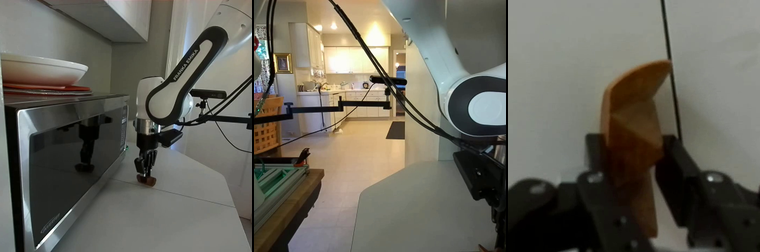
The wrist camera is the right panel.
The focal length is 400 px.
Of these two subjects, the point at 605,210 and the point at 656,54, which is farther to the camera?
the point at 656,54

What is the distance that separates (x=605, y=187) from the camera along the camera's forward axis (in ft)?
0.406

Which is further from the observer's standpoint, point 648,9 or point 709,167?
point 709,167

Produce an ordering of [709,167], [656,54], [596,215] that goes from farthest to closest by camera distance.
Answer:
1. [709,167]
2. [656,54]
3. [596,215]

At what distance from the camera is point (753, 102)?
0.190 metres

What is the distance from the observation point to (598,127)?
0.593 feet

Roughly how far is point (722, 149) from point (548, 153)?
8.1 cm

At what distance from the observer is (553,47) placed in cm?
16.6

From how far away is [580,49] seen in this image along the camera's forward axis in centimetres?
16.8

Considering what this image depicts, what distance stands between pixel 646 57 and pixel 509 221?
0.324 ft

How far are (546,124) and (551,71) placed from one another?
25mm

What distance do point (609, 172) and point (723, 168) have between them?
68 millimetres

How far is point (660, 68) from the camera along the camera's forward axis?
15.5 centimetres

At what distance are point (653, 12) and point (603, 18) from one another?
0.021 m

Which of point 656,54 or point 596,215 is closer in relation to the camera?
point 596,215

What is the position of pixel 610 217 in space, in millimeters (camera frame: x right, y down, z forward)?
(-6, 23, 100)

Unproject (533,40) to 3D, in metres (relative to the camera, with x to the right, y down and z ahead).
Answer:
(-0.043, -0.036, 0.164)

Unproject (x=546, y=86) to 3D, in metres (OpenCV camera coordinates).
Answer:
(-0.038, -0.017, 0.171)

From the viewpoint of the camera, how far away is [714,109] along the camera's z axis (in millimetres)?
188

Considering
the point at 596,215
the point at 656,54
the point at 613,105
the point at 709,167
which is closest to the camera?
the point at 596,215

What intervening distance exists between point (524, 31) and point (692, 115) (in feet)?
0.274

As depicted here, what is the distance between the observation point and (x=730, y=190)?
12.8cm

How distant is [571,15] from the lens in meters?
0.163
